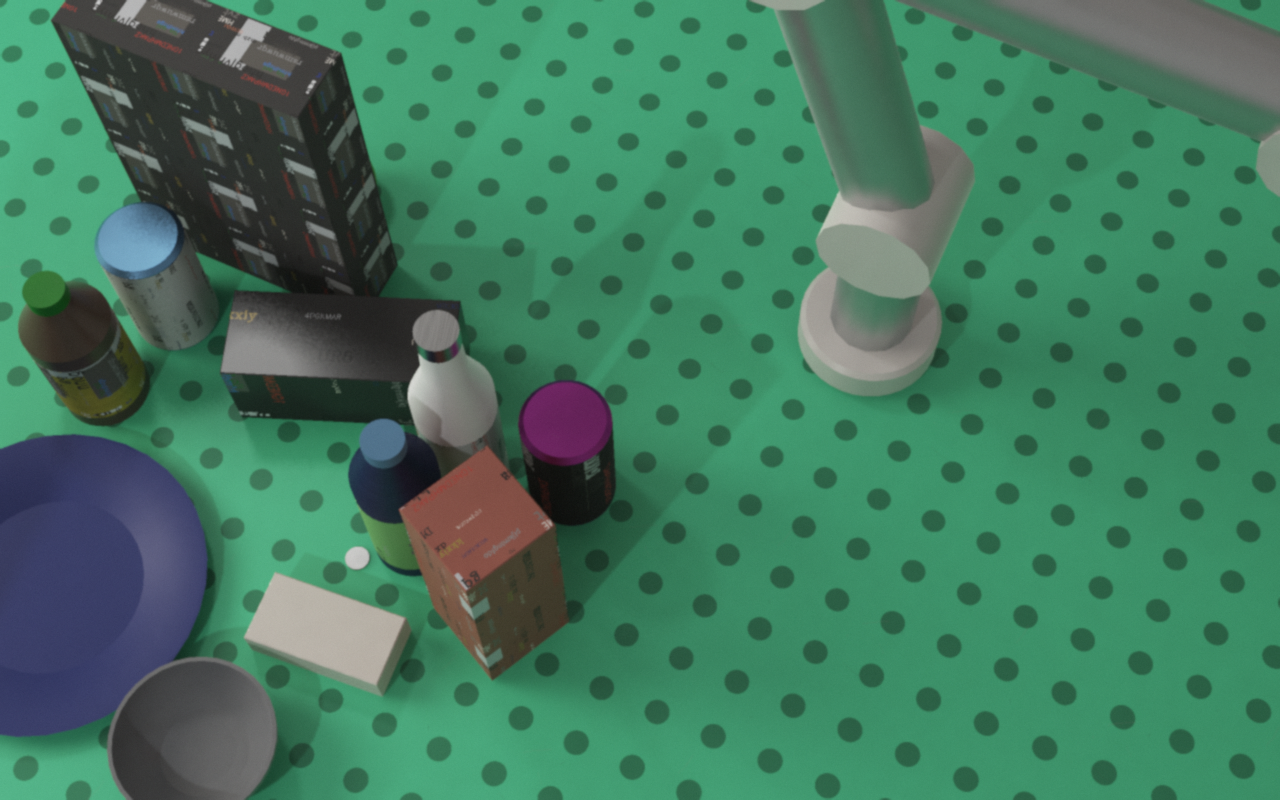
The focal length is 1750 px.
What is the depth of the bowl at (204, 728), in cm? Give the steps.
Actual size ≈ 11.4 cm
Opposite edges: (110, 728), (277, 728)
Apparent size = 277 - 110 = 167 px
Depth = focal length · actual size / apparent size = 1750 · 11.4 / 167 = 119.5 cm
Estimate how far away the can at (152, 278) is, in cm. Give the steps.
Actual size ≈ 6.4 cm
Opposite edges: (118, 295), (197, 256)
Apparent size = √((197 - 118)² + (295 - 256)²) = 88 px
Depth = focal length · actual size / apparent size = 1750 · 6.4 / 88 = 127.3 cm
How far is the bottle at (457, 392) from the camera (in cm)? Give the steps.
Actual size ≈ 5.8 cm
Opposite edges: (409, 402), (493, 386)
Apparent size = √((493 - 409)² + (402 - 386)²) = 86 px
Depth = focal length · actual size / apparent size = 1750 · 5.8 / 86 = 118.0 cm
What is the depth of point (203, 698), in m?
1.249
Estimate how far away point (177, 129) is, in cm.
123.2
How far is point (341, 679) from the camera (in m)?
1.255
